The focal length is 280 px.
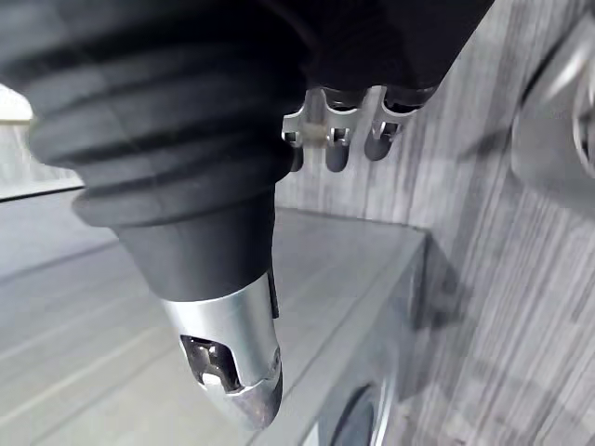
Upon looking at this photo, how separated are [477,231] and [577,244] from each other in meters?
0.15

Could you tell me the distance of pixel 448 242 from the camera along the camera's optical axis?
588 millimetres

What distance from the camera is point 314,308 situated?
31.9 cm

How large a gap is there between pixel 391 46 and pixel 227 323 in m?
0.08

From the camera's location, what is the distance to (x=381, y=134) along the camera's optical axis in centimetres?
16.4

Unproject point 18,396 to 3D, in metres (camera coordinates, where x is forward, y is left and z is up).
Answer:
(0.228, 0.224, -0.135)

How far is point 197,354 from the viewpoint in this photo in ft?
0.23

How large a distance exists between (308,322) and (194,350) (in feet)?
0.79

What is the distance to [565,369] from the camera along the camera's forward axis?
1.832 ft

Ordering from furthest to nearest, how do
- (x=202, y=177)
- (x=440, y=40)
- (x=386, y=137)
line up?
(x=386, y=137) > (x=440, y=40) > (x=202, y=177)

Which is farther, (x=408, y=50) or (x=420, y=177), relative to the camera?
(x=420, y=177)

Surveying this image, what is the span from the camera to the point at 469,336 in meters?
0.64

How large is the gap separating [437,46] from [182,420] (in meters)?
0.25

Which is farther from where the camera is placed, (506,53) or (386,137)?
(506,53)

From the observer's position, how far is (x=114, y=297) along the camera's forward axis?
365 mm

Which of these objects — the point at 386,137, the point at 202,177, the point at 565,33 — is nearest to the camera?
the point at 202,177

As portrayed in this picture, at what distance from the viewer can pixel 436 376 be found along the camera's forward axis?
0.72 metres

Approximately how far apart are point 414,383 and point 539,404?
0.866 feet

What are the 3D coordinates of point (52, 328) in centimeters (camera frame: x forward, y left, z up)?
(31.2, 26.4, -10.7)

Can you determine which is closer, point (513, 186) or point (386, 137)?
point (386, 137)

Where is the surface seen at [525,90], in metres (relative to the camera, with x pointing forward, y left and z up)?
(0.446, -0.372, 0.224)

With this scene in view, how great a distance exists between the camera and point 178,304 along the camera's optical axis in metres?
0.07

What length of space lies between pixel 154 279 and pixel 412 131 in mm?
596
